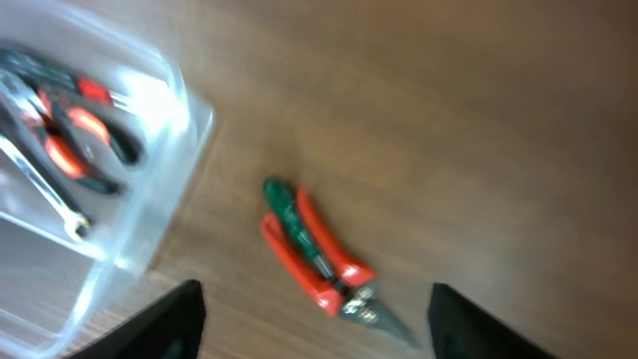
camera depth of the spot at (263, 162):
27.4 cm.
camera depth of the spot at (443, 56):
27.3 cm.
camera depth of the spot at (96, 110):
27.0 cm.
